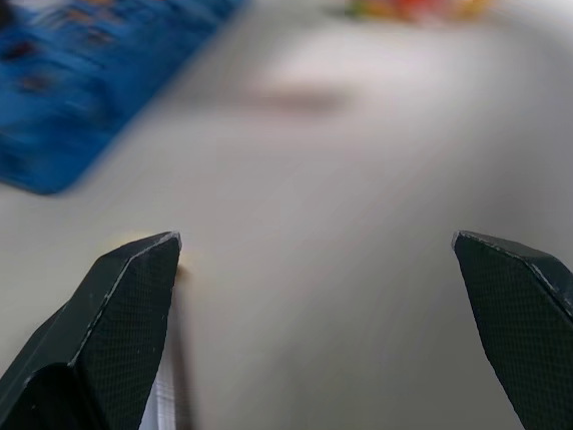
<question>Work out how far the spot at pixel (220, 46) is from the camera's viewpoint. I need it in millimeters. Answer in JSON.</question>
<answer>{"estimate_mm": 285}</answer>
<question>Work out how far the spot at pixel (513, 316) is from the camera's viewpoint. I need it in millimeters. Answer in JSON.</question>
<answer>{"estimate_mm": 77}</answer>
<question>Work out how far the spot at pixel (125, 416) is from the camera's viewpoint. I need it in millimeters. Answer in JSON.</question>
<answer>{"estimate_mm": 66}</answer>
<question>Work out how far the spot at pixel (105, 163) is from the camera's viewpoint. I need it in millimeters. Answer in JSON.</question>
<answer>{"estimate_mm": 212}</answer>
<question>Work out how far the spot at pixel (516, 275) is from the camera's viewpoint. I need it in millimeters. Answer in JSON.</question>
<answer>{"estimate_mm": 76}</answer>
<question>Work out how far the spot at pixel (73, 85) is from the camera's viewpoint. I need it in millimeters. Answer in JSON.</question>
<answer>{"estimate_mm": 192}</answer>
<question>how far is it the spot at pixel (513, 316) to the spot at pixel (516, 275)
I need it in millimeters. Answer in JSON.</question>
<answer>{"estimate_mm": 8}</answer>
